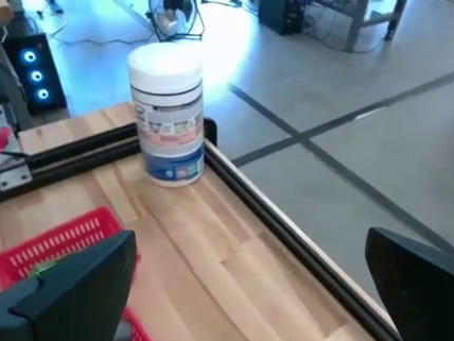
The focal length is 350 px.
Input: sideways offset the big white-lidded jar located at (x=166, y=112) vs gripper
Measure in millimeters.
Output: 94 millimetres left, approximately.
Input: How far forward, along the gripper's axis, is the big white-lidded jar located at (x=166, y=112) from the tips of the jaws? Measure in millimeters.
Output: That'd be 402 millimetres.
